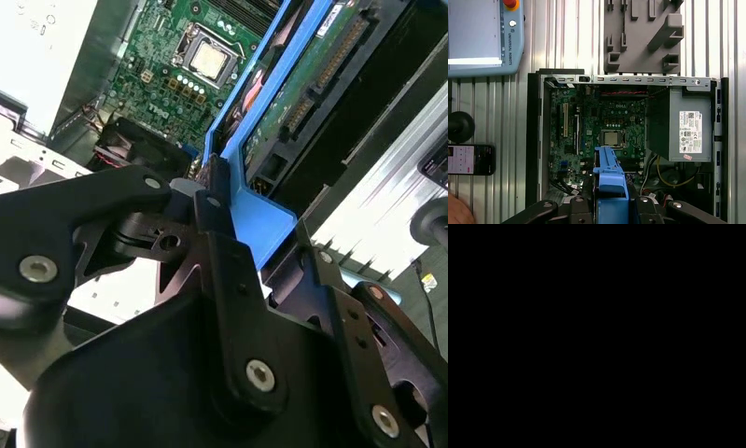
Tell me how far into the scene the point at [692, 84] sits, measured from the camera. Close to 0.33 meters.
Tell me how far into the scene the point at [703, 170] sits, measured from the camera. Close to 0.37 meters.
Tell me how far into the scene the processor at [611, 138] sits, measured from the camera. Close to 0.47 meters.
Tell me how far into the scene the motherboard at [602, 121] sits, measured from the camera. Close to 0.48 meters.
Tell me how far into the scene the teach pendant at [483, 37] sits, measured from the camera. Close to 0.46 meters.
